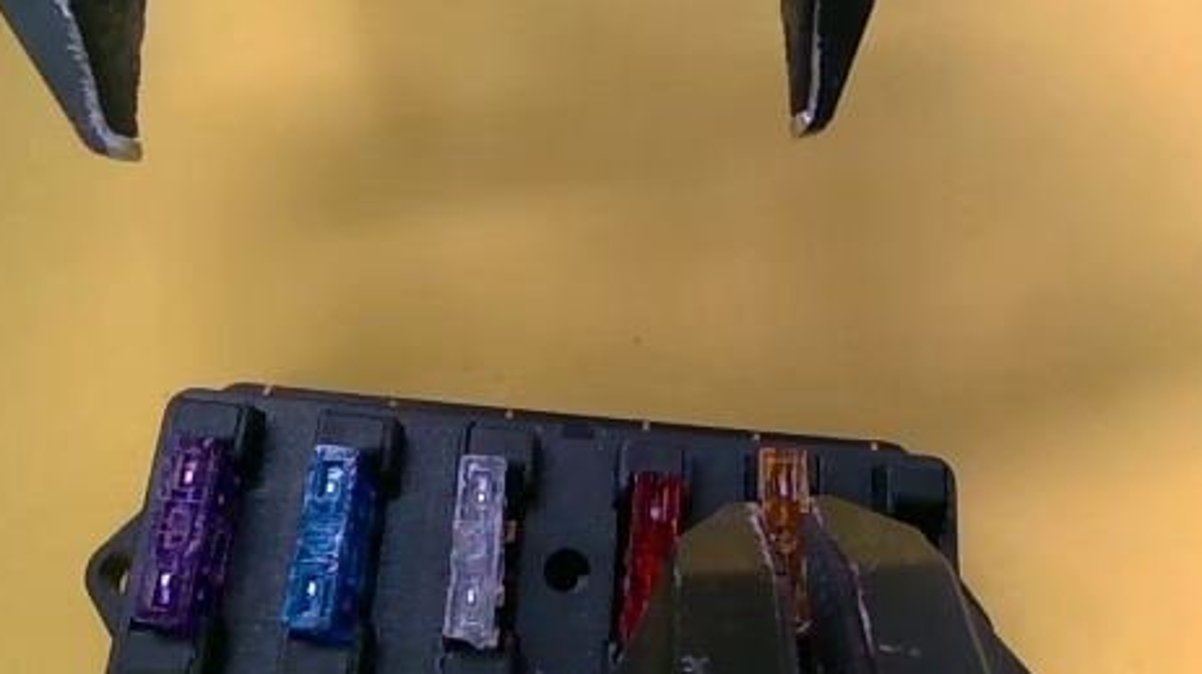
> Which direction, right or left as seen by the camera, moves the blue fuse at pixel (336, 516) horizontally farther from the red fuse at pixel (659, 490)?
left
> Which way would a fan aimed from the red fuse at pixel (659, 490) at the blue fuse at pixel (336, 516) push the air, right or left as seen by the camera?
left
